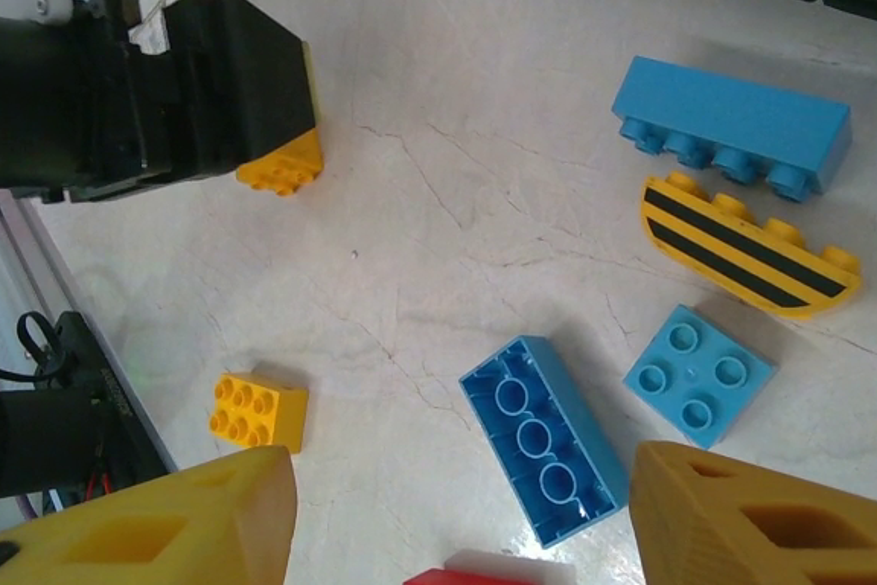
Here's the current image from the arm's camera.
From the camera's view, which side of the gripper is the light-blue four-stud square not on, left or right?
Left.

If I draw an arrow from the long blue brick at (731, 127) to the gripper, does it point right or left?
Left.

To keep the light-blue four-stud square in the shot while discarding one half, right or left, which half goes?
Left.

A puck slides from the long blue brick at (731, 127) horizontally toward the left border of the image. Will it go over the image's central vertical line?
Yes.

